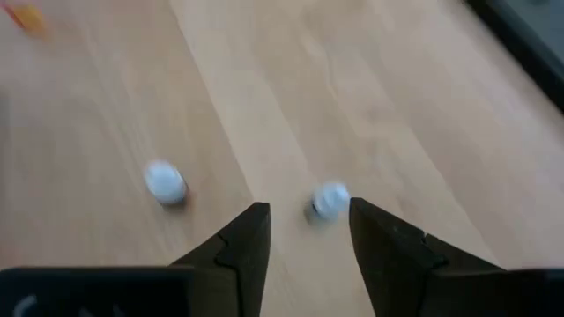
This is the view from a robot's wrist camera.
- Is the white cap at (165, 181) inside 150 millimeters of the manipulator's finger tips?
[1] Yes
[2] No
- [1] Yes
